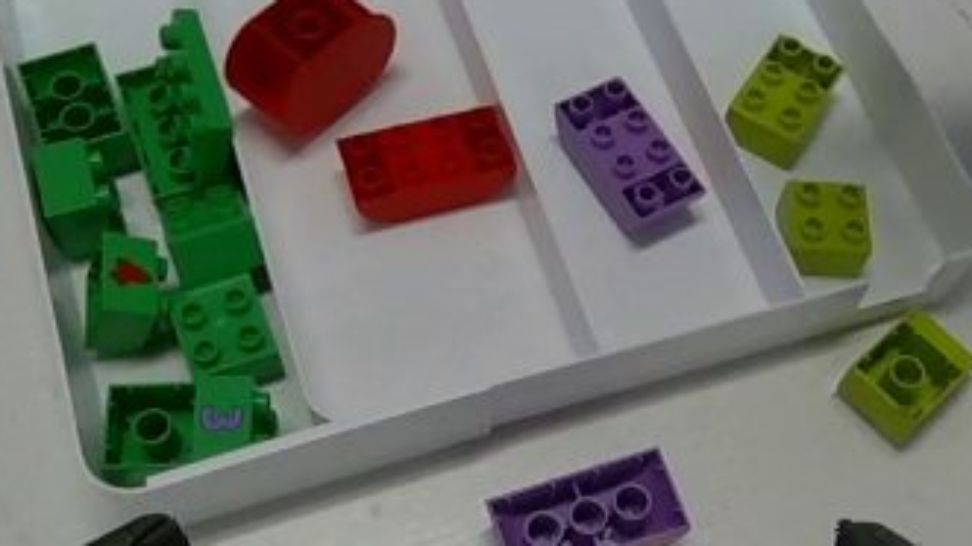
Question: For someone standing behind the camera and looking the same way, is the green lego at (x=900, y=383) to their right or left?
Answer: Right.

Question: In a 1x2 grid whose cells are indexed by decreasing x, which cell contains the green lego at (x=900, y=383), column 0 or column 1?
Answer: Column 0.

